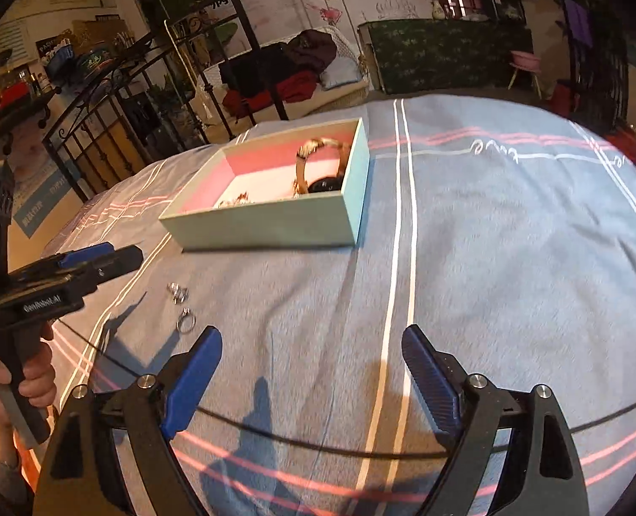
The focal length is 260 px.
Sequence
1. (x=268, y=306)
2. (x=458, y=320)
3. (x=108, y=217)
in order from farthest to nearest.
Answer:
(x=108, y=217) → (x=268, y=306) → (x=458, y=320)

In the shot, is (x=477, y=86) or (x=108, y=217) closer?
(x=108, y=217)

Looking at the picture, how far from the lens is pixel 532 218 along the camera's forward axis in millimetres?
157

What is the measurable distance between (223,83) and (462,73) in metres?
2.107

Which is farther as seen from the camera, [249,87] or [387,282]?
[249,87]

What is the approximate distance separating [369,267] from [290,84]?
1515mm

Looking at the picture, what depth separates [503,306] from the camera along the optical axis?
0.407 ft

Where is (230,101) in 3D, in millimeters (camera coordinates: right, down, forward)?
(-537, -970, 1339)

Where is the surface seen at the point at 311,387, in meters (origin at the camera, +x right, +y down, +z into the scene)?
(-0.003, 0.071, 0.130)

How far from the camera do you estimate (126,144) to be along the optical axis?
902 millimetres

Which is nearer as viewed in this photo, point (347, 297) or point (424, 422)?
point (424, 422)

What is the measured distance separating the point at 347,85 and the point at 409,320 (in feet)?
4.864

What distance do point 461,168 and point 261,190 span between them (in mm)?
227

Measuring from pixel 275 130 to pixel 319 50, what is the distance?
1405mm

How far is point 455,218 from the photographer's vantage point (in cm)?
18.3

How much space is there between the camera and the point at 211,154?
20.76 inches

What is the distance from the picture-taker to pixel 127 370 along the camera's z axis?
0.529 ft

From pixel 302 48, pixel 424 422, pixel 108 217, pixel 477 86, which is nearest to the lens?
pixel 424 422

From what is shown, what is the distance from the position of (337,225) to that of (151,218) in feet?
1.229

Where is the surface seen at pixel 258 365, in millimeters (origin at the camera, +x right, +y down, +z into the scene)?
(-36, 66, 148)

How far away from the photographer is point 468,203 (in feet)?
0.619

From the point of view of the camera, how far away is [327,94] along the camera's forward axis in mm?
1247

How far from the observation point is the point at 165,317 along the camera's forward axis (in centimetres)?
19.7
